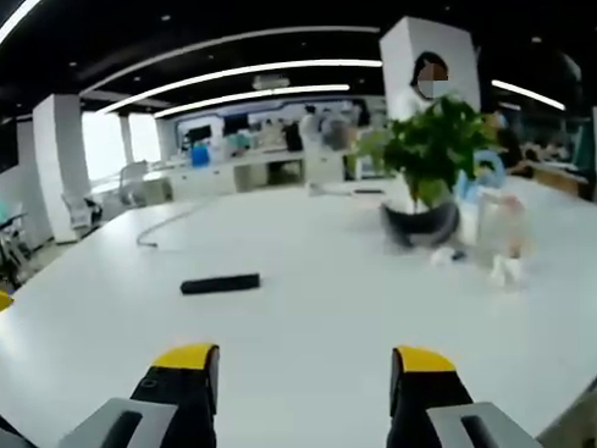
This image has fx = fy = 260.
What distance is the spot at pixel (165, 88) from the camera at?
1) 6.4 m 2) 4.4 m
2
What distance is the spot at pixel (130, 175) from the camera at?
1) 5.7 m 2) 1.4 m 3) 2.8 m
3
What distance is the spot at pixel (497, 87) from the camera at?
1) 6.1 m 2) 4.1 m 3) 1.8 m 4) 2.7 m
4
